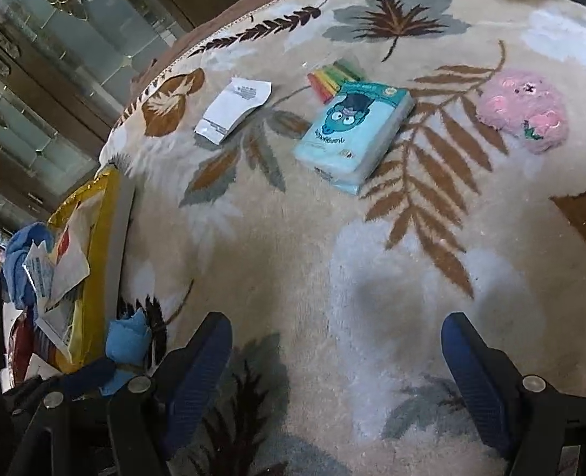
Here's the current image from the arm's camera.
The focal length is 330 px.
1. Please verify whether the lens is less than 0.3m from the pink plush located at (524, 111).
yes
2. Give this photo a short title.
Small Items on a Leafy Cloth
3. Say which is more distant from the camera: the point at (357, 230) or the point at (277, 185).
the point at (277, 185)
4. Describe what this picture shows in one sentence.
Two dark gripper fingers reach over a beige surface with a brown leaf pattern, where a few small items lie scattered and a yellow container full of things stands at the left.
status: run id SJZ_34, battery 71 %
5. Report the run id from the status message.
The run id is SJZ_34.
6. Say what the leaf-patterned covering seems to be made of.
Fabric
7. Along the viewing direction, how far away is the teal pack located at (353, 134)? No need to be exact.
0.20m
